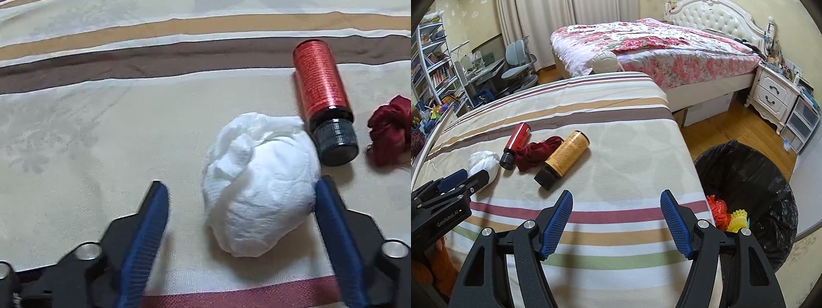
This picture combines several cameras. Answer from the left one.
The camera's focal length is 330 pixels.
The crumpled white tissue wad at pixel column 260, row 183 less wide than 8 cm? yes
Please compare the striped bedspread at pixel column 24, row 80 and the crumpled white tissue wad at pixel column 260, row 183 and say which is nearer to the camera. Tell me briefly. The crumpled white tissue wad, I think.
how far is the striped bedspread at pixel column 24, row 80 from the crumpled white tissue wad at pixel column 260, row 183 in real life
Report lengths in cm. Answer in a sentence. It's about 18 cm.
